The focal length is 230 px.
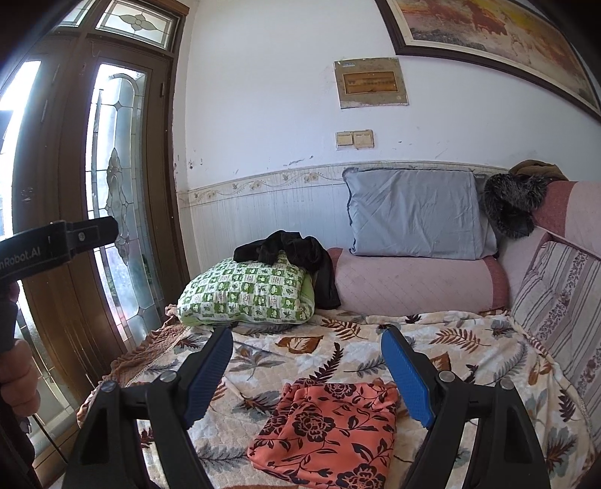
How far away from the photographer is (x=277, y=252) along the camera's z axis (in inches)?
35.71

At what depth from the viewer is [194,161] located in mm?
1212

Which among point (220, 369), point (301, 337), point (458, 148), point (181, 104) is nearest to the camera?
point (220, 369)

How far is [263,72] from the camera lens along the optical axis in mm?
928

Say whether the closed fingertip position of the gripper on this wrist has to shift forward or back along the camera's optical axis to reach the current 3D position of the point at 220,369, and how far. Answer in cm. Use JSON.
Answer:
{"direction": "back", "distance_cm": 3.1}

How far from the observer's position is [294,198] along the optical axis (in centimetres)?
110.0

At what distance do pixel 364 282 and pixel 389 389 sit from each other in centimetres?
44.3

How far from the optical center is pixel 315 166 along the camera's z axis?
102.7 cm

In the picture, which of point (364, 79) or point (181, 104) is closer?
point (364, 79)

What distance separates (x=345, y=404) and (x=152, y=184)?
1.352 meters

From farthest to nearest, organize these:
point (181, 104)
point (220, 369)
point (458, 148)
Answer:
point (181, 104), point (458, 148), point (220, 369)

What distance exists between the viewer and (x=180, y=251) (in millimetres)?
1273

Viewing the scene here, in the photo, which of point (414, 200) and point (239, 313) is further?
point (414, 200)

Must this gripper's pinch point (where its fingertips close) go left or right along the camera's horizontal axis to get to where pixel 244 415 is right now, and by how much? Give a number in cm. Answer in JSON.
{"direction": "left", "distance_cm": 13.7}

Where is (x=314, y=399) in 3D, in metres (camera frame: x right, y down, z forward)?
(0.020, 0.278, 0.424)

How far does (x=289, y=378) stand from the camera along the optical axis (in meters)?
0.562

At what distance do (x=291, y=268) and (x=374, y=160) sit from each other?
612mm

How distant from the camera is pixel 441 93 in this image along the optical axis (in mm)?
721

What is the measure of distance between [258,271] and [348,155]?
0.655 m

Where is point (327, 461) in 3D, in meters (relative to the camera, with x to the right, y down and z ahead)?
(0.037, 0.311, 0.268)

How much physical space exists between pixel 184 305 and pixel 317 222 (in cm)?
70.1

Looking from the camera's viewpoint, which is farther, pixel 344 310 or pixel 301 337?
pixel 344 310

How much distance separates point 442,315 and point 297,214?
31.22 inches

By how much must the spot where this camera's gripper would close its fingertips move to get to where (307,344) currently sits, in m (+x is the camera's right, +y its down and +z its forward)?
(0.008, 0.207, 0.557)

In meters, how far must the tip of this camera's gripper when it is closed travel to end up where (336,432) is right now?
0.346

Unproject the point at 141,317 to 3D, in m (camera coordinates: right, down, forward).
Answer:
(-0.879, 0.279, 0.998)

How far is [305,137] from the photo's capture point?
99.9 centimetres
